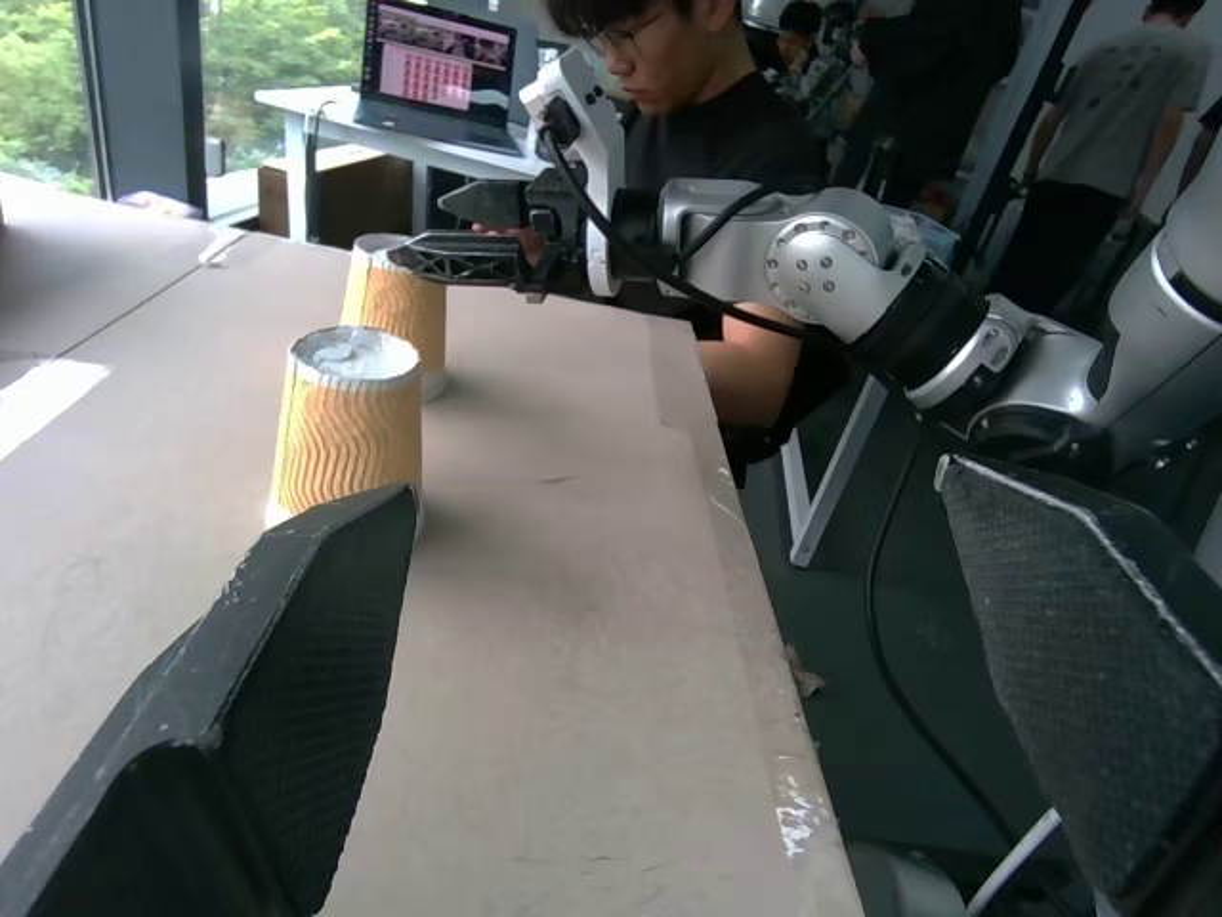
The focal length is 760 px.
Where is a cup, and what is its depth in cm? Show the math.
Location: (350, 409)
Opposite edges: (279, 426), (419, 426)
Apparent size = 419 - 279 = 140 px
Actual size ≈ 5.6 cm
Distance = focal length × actual size / apparent size = 760 × 5.6 / 140 = 30.4 cm
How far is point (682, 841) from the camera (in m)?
0.25
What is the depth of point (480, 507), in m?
0.38
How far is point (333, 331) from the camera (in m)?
0.32
